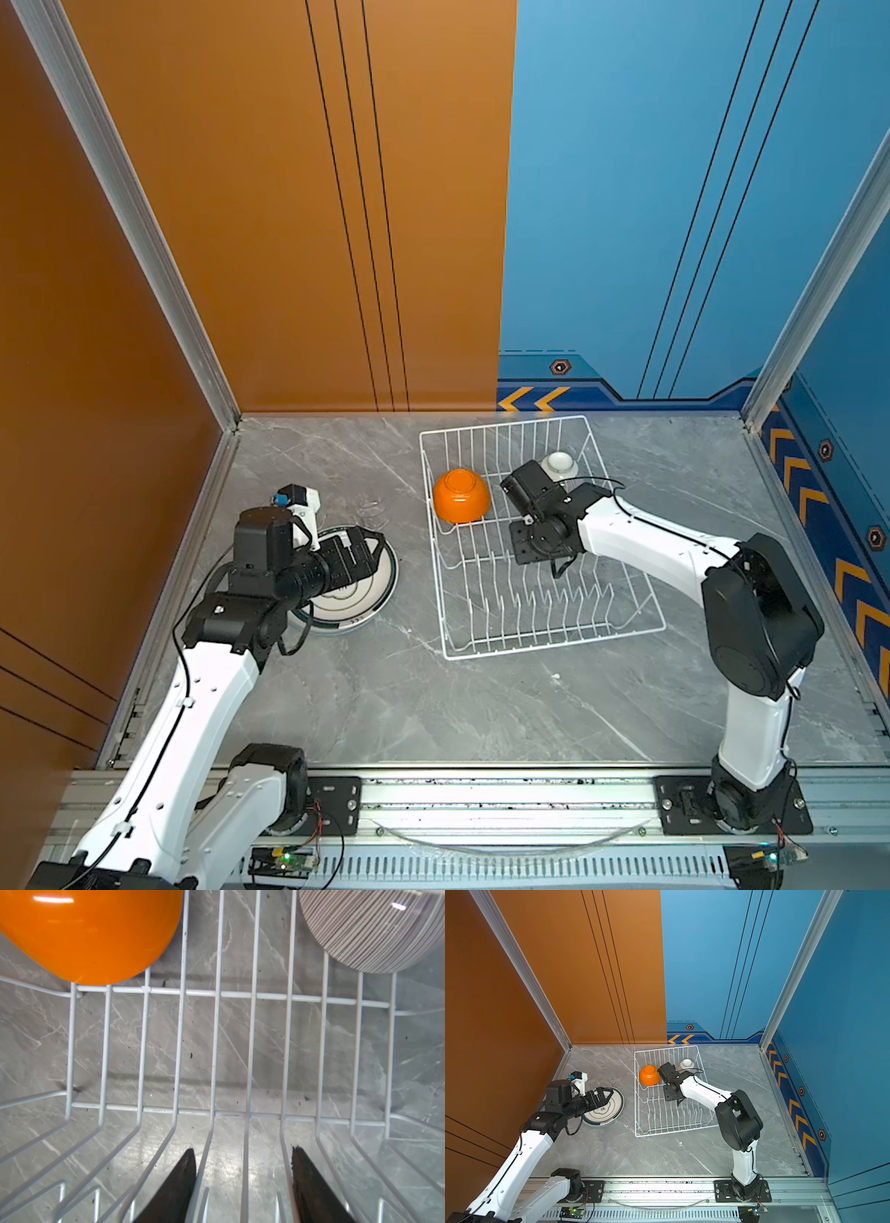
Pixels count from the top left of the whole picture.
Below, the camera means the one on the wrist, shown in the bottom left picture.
depth reading for the orange bowl at (84, 933) (cm):
9.5
forward distance from the gripper tips along the tool axis to the white ribbed bowl at (388, 927) (cm):
6.1
EE-frame vertical error the white ribbed bowl at (388, 927) (cm; use signs: + is up):
+9.9
the white ribbed bowl at (388, 927) lateral offset from jaws (cm; count right as positive):
+8.3
left/right shift for the orange bowl at (84, 933) (cm; use signs: + is right):
-8.0
